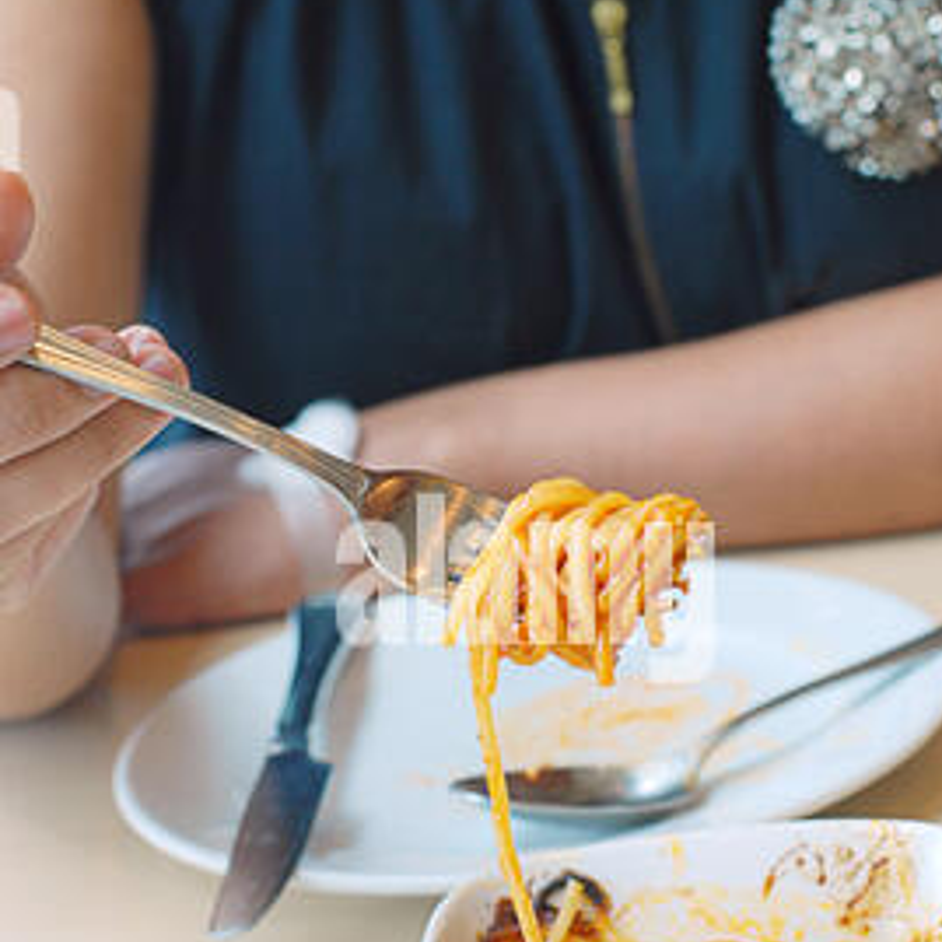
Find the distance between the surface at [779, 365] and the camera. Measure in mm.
966 mm
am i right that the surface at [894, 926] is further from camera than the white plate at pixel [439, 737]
no
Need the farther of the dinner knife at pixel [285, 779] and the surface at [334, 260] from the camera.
the surface at [334, 260]
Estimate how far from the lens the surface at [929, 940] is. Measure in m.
0.635 m
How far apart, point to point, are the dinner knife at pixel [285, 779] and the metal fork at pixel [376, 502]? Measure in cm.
12.3 cm
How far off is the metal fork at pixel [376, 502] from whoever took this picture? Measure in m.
0.666 m
